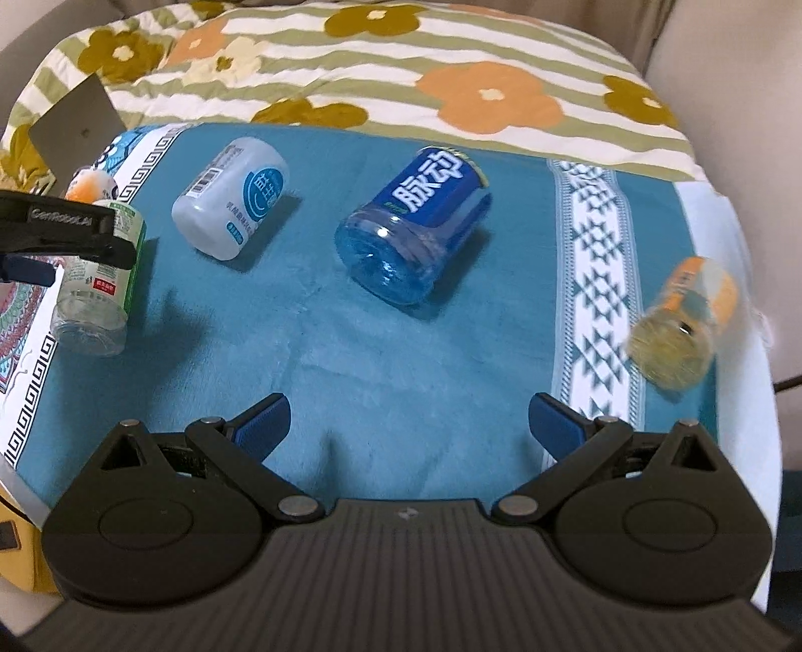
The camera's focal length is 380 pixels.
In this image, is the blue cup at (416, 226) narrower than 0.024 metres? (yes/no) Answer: no
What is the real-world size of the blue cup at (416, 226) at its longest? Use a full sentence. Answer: The longest side of the blue cup at (416, 226) is approximately 0.103 metres.
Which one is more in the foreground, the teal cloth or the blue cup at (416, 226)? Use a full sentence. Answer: Between the teal cloth and the blue cup at (416, 226), the one more in the foreground is the blue cup.
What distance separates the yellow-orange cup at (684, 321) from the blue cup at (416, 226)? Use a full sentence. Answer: The distance separating the yellow-orange cup at (684, 321) and the blue cup at (416, 226) is roughly 0.164 metres.
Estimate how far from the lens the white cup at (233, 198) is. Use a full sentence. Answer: From the viewpoint of this photo, the white cup at (233, 198) is 0.213 metres away.
